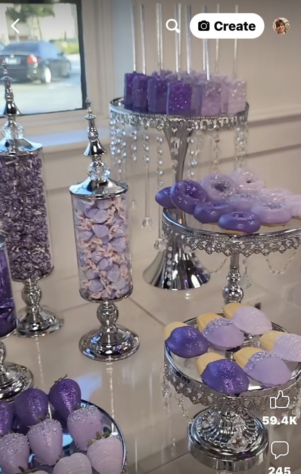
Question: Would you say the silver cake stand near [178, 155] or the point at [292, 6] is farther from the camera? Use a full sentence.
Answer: Comparing the point at [292, 6] and the silver cake stand near [178, 155], the more distant object is the point at [292, 6].

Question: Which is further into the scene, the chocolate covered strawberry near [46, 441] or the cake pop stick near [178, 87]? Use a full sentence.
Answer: From the camera's viewpoint, the farther of the chocolate covered strawberry near [46, 441] and the cake pop stick near [178, 87] is the cake pop stick.

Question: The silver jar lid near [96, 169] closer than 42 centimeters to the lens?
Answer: no

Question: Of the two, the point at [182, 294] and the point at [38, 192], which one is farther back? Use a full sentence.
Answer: Given the point at [182, 294] and the point at [38, 192], the farther one from the lens is the point at [182, 294].

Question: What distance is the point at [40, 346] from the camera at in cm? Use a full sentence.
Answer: In this image, the depth of the point at [40, 346] is roughly 113.6 centimeters.

